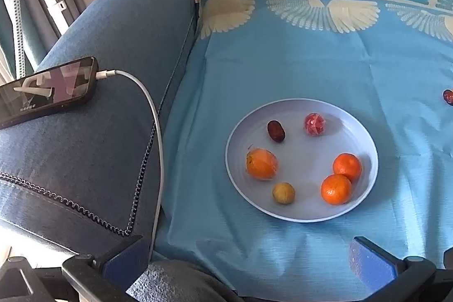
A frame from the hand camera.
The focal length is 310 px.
Left or right: in which direction does the white plate at (304, 158) need to move to be horizontally centred, with the camera kept still? Answer: left
Would the robot find the white plate at (304, 158) too wide for its fingers, which open to 0.09 m? (yes/no) Answer: yes
